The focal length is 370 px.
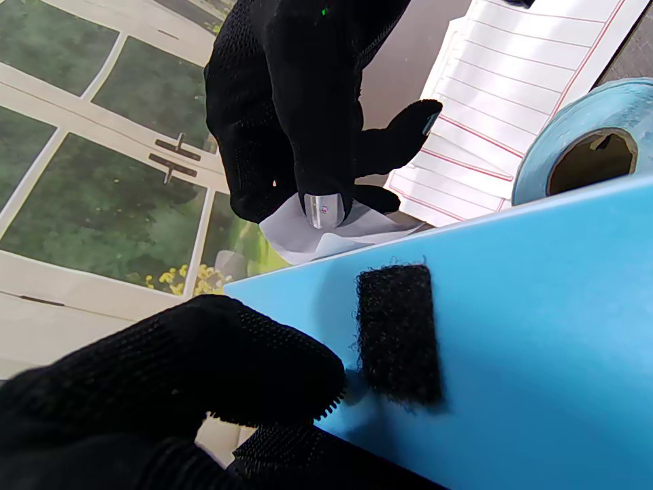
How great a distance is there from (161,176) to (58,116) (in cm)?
15.7

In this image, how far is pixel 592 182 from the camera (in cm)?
17.8

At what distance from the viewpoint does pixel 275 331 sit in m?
0.079

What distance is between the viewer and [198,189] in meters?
0.587

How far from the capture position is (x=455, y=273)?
0.068 m

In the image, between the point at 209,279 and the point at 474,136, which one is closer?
the point at 474,136

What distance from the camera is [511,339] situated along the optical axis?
0.192 ft

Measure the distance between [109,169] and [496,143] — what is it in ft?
1.622

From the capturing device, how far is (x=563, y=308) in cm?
5.2

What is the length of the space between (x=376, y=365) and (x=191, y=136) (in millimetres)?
639

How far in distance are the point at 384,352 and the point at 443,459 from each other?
0.077 feet

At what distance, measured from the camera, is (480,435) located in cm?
6.2

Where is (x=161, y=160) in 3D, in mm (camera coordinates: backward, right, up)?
(-582, -252, 128)

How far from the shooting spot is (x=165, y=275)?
19.56 inches

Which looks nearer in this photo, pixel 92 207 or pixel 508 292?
pixel 508 292

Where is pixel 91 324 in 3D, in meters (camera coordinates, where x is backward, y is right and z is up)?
(-0.424, -0.266, -0.091)

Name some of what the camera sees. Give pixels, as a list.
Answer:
- white label [322,231]

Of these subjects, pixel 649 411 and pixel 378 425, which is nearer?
pixel 649 411
